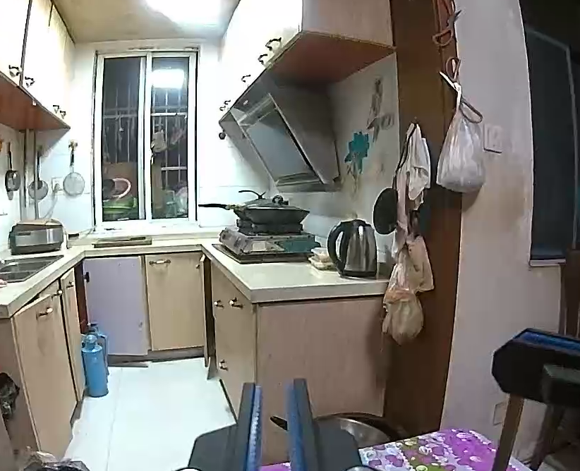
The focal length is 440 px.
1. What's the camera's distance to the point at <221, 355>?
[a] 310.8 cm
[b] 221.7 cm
[b]
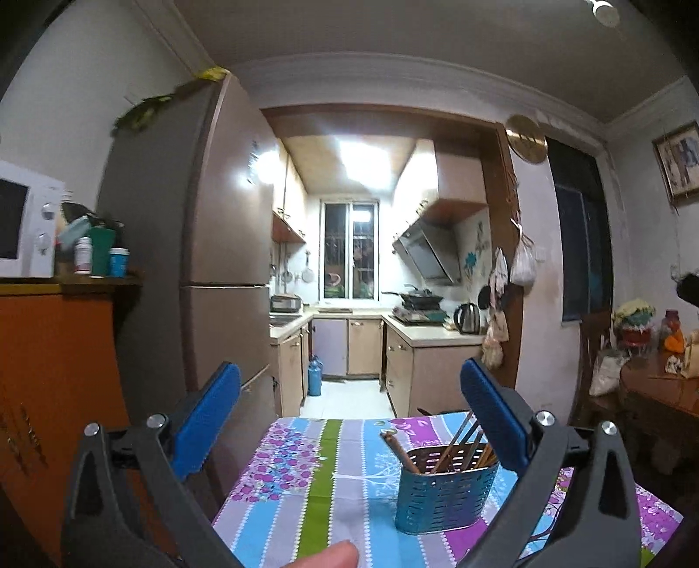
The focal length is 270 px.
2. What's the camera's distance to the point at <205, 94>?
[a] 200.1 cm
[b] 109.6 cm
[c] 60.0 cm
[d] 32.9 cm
[c]
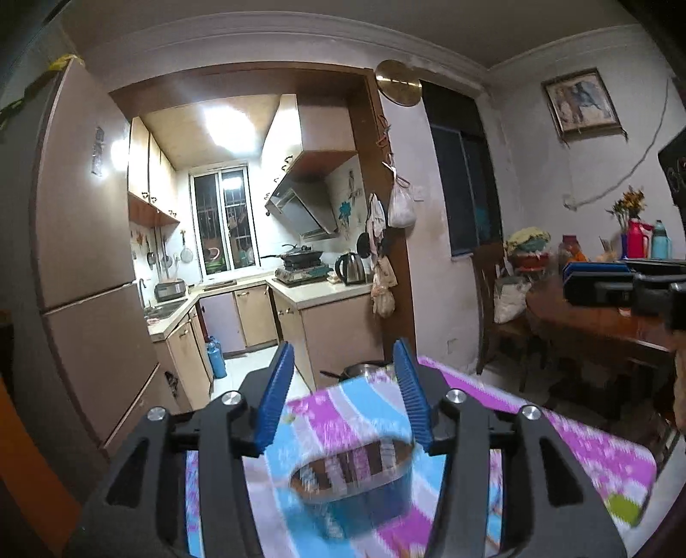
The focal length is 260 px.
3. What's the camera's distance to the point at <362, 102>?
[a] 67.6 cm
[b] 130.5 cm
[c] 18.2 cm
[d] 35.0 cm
[b]
